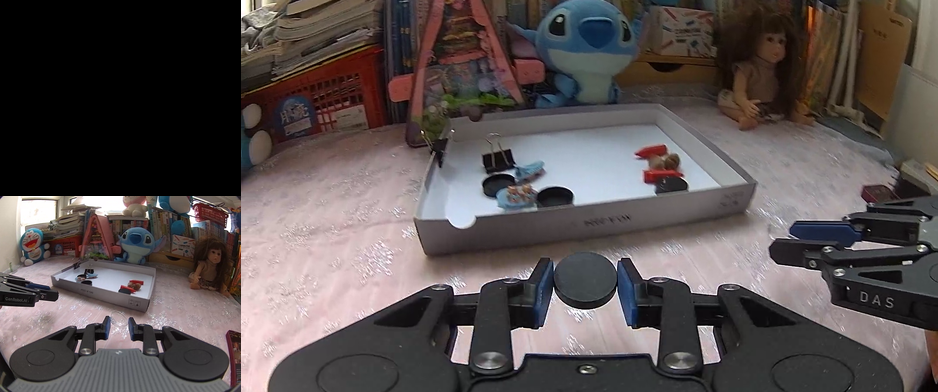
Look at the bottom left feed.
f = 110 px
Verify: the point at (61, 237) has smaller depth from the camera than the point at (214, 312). No.
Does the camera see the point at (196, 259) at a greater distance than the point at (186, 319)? Yes.
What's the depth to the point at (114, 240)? 537 mm.
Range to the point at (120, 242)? 446 mm.
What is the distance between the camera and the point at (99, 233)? 451 mm.
